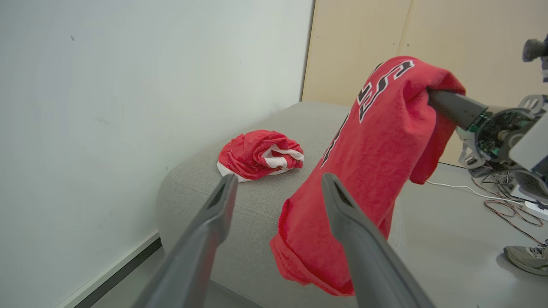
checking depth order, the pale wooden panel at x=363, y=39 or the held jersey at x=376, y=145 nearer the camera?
The closer one is the held jersey.
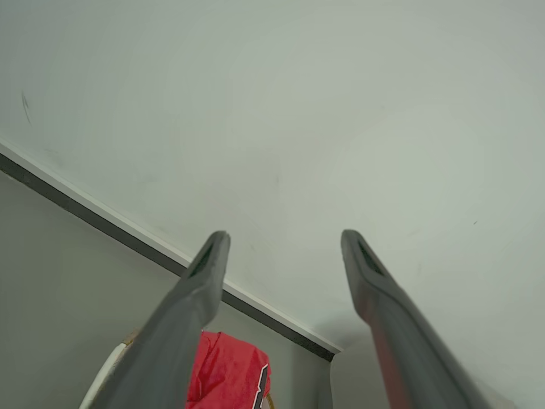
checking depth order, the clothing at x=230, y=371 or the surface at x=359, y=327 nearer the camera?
The closer one is the clothing at x=230, y=371.
